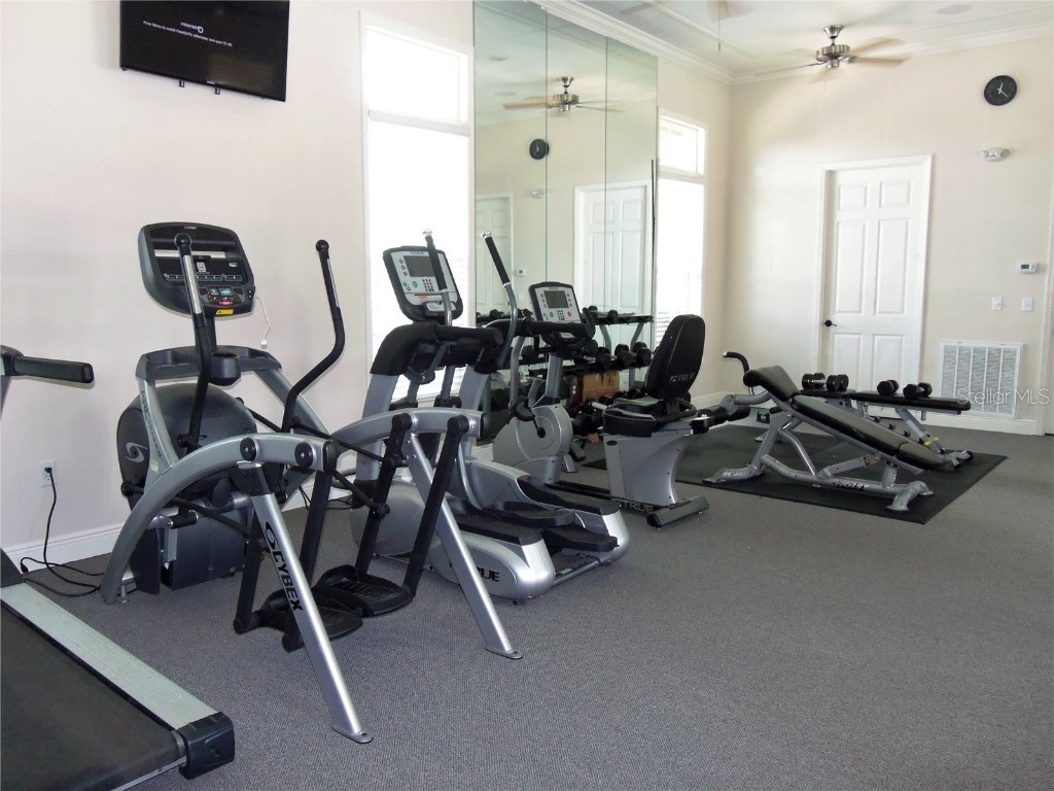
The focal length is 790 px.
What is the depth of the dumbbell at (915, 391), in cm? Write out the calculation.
Edges: (902, 393), (932, 388)
Real span ~ 23.3 cm
Span in the image = sqrt((932 - 902)**2 + (393 - 388)**2) = 30 px
Distance = focal length * real span / span in the image = 790 * 23.3 / 30 = 613.6 cm
